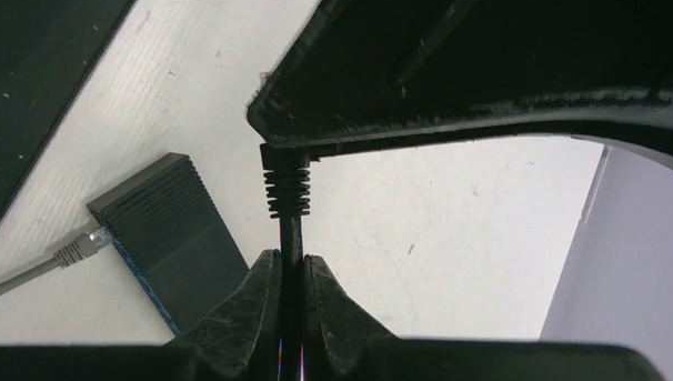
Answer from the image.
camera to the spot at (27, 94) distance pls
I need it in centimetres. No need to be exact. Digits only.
26
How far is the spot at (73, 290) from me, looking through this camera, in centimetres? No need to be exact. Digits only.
29
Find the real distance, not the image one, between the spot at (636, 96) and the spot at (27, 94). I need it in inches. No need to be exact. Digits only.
12
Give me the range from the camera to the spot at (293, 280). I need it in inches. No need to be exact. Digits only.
5
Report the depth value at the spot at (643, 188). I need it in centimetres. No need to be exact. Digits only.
79
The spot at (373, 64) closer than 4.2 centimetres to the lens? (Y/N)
N
